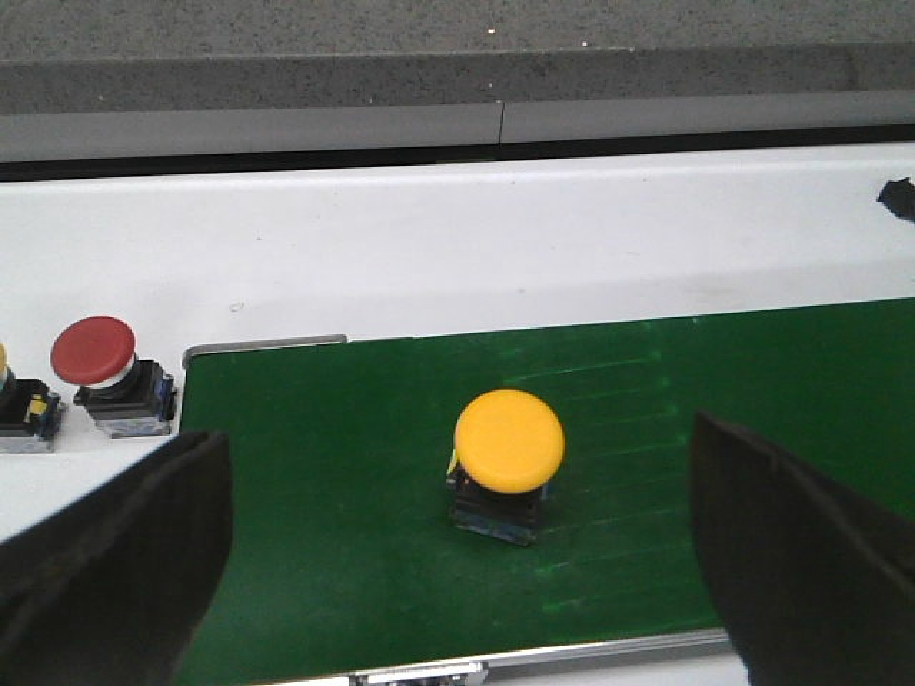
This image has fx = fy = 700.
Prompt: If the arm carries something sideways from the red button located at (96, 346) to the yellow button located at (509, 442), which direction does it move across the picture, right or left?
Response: right

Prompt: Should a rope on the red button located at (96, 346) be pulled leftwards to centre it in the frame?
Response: no

